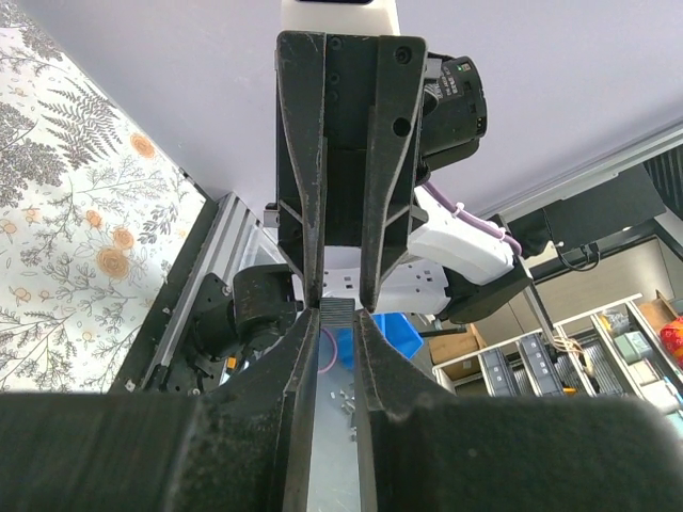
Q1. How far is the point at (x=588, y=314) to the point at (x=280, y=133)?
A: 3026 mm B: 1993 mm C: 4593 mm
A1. C

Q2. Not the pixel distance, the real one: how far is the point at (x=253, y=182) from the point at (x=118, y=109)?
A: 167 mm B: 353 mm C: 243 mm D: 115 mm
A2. C

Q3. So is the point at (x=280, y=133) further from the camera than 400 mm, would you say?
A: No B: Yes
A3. A

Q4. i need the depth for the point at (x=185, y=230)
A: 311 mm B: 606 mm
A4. B

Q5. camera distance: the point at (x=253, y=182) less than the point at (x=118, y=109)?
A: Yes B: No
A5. B

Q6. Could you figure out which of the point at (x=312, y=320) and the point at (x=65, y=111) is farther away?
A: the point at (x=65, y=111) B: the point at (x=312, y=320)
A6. A

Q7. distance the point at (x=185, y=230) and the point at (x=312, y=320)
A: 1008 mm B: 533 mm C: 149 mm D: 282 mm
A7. B

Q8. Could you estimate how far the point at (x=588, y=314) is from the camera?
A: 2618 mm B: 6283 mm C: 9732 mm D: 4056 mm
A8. D

